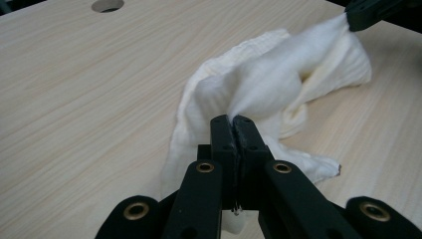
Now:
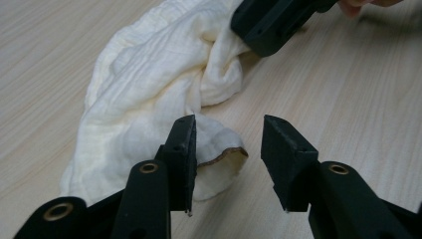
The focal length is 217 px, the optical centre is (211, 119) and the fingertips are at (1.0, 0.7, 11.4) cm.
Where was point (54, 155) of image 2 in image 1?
[150, 154]
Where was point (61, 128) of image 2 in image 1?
[156, 133]
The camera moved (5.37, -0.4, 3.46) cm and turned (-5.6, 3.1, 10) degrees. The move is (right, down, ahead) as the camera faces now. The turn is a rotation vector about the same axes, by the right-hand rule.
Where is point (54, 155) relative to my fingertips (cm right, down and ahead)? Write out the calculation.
In image 1: (150, 154)
Lens distortion: small
With the camera's turn undone = (150, 154) rotated by (5.6, -3.1, -10) degrees = (143, 144)
Disparity in x = 143 - 54 = 89 px
Pixels from centre = 143 - 211 = -68 px
Depth = (focal length · move right - pixels from centre · move ahead) / disparity = (217 · 5.37 - (-68) · 3.46) / 89 = (1165.29 - (-235.28)) / 89 = 1400.57 / 89 = 15.7 cm
Right of the camera = (x - centre x) · depth / focal length = (54 - 211) · 15.7 / 217 = -11.4 cm
Down from the camera = (y - centre y) · depth / focal length = (155 - 119) · 15.7 / 217 = 2.6 cm
Offset = (right, down, depth) - fingertips = (-11.4, 2.6, 15.7) - (1.0, 0.7, 11.4) = (-12.4, 1.9, 4.3) cm
Would the fingertips close on that exact spot? no
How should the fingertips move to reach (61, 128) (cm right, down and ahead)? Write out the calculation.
In image 1: (156, 133)
Lens distortion: small
With the camera's turn undone = (156, 133) rotated by (5.6, -3.1, -10) degrees = (145, 122)
Disparity in x = 145 - 61 = 84 px
Pixels from centre = 145 - 211 = -66 px
Depth = (focal length · move right - pixels from centre · move ahead) / disparity = (217 · 5.37 - (-66) · 3.46) / 84 = (1165.29 - (-228.36)) / 84 = 1393.65 / 84 = 16.6 cm
Right of the camera ≈ -11.6 cm
Down from the camera ≈ 0.7 cm
Offset = (right, down, depth) - fingertips = (-11.6, 0.7, 16.6) - (1.0, 0.7, 11.4) = (-12.6, 0.0, 5.2) cm
Would the fingertips close on that exact spot? no
